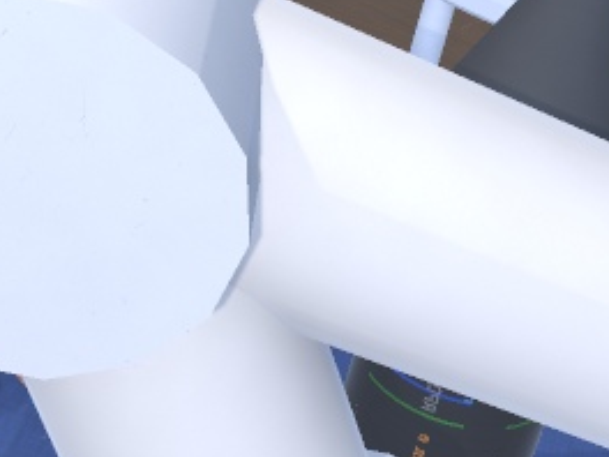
Camera distance of the spot at pixel column 86, row 8? -> 0.435m.
Camera distance of the spot at pixel column 337, row 1? -> 2.792m.
Camera distance of the spot at pixel column 254, row 354? -> 0.514m.
Camera distance of the spot at pixel column 206, row 289? -> 0.471m.
Camera distance of the spot at pixel column 307, row 28? -> 0.502m.
Camera distance of the spot at pixel column 224, row 398? -> 0.513m.
what depth is the spot at pixel column 379, row 137 at -> 0.496m.
Any idea how far the spot at pixel column 86, row 8 is from the spot at pixel column 206, row 289? -> My estimate is 0.072m.
